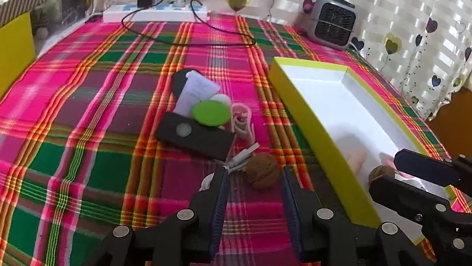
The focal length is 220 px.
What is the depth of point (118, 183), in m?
0.142
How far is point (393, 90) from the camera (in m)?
0.426
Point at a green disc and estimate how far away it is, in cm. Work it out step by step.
Position in the image: (209, 112)
Edges: (192, 111), (230, 115)
Span in pixels = sqrt((230 - 192)**2 + (115 - 111)**2) = 38 px
Physical span ~ 3.4 cm
Distance from the camera = focal length * physical span / span in pixels = 220 * 3.4 / 38 = 19.7 cm
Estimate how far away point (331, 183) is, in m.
0.188
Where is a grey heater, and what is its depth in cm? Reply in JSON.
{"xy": [332, 20], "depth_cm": 47.1}
